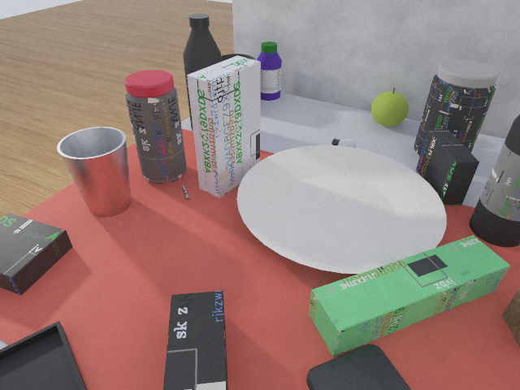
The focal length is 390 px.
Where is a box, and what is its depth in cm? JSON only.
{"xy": [404, 292], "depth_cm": 34.9}
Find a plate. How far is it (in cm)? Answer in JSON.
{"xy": [340, 208], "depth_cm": 50.0}
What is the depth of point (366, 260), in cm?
41.5
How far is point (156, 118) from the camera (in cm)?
48.0
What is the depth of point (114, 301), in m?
0.388
